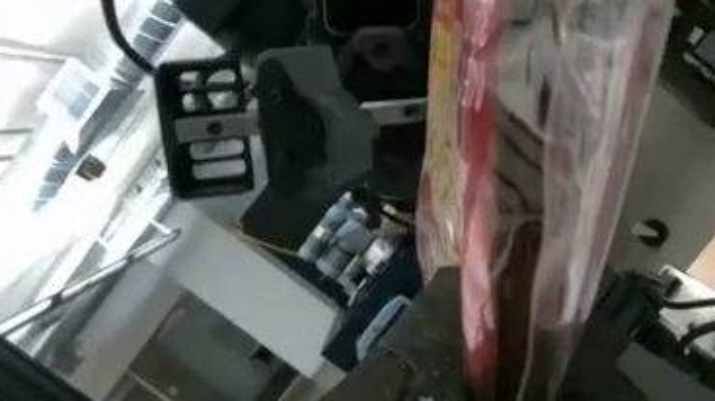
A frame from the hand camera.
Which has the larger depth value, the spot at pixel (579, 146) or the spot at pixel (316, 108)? the spot at pixel (316, 108)
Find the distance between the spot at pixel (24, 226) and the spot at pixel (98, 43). 122.5cm
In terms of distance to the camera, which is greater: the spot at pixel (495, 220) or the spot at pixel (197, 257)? the spot at pixel (197, 257)
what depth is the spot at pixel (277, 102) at 23.6cm
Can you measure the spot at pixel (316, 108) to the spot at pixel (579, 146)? 17.0cm
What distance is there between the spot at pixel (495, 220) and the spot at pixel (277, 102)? 17.6cm
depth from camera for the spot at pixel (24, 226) 405.1cm
